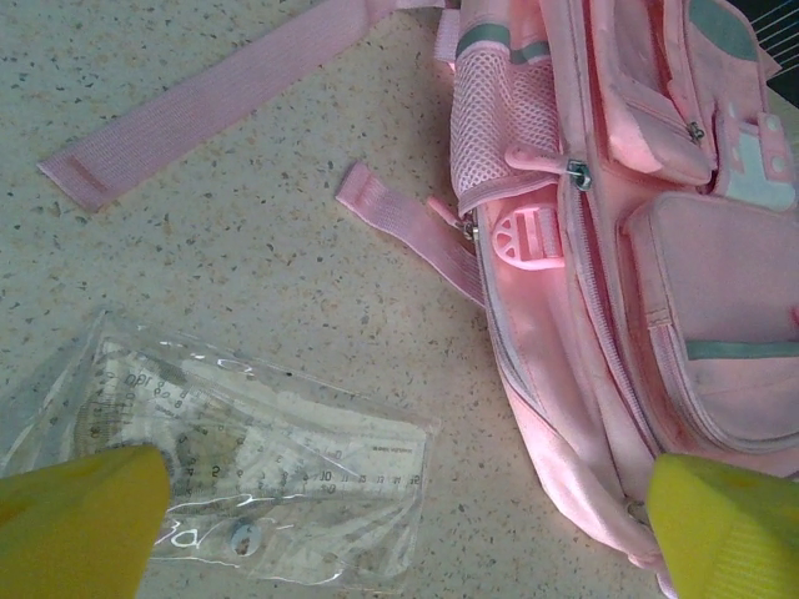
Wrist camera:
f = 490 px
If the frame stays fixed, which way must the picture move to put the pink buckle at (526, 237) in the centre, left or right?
left
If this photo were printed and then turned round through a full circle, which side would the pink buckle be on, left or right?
right
